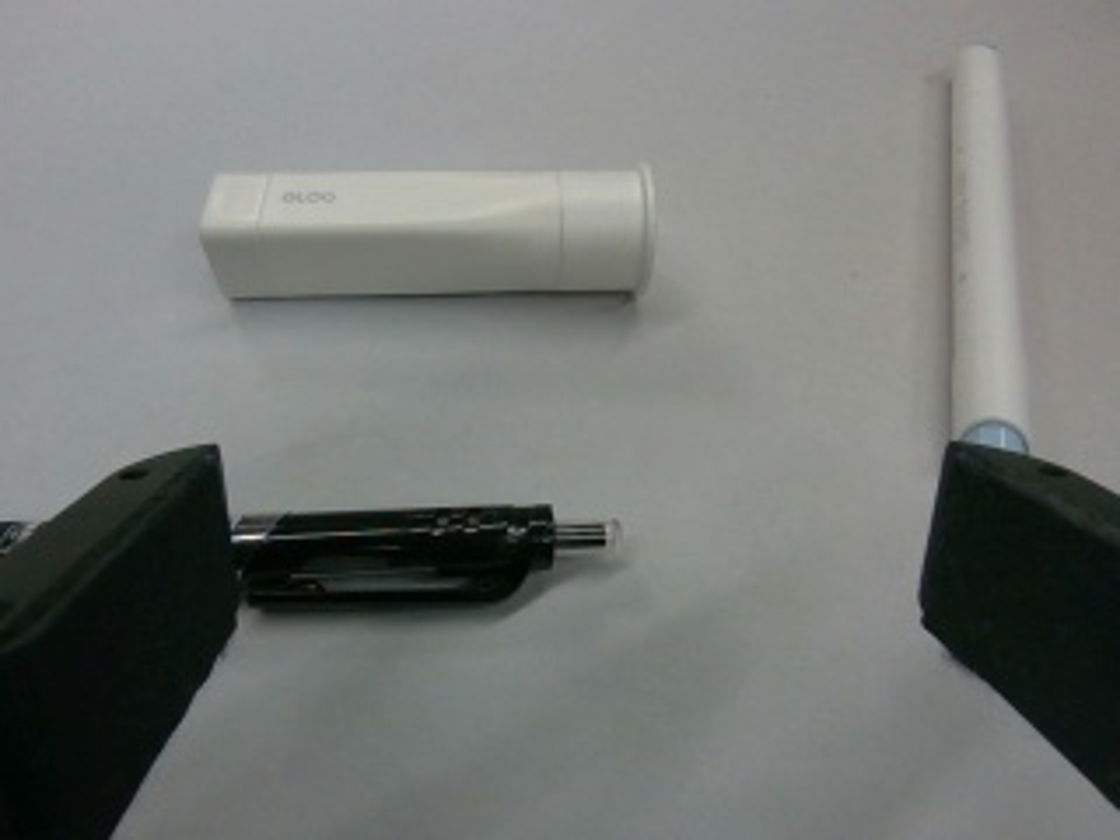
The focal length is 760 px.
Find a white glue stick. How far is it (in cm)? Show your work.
Location: (421, 236)
Edges: (201, 236), (652, 229)
Size in the image = sqrt((652 - 201)^2 + (236 - 229)^2) = 451 px
Actual size ≈ 8.9 cm
Depth = focal length * actual size / size in the image = 760 * 8.9 / 451 = 15.0 cm
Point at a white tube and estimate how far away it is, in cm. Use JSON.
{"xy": [981, 246], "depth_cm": 17.4}
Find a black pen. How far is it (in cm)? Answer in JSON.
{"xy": [421, 558], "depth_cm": 12.2}
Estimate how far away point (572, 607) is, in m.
0.128
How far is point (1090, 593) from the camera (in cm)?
7.0
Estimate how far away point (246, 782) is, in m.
0.110
